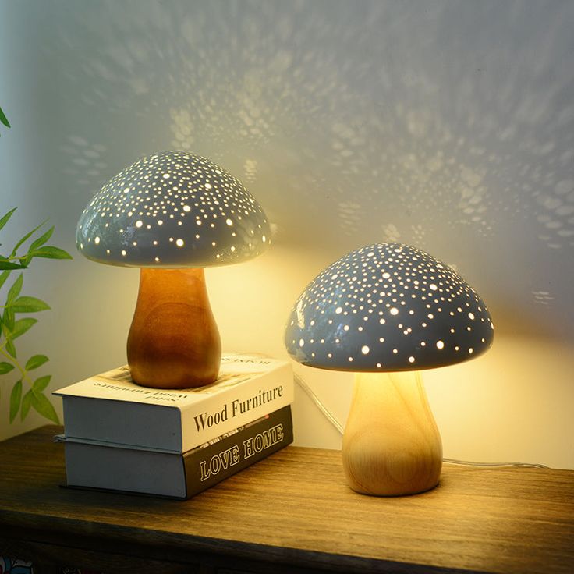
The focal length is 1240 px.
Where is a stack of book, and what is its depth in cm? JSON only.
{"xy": [175, 427], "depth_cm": 118.5}
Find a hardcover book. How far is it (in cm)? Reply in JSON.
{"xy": [175, 408], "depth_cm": 118.1}
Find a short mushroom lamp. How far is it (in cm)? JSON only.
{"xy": [387, 356], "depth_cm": 110.1}
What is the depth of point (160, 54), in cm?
137.2
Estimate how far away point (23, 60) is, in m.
1.431
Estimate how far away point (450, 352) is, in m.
1.110
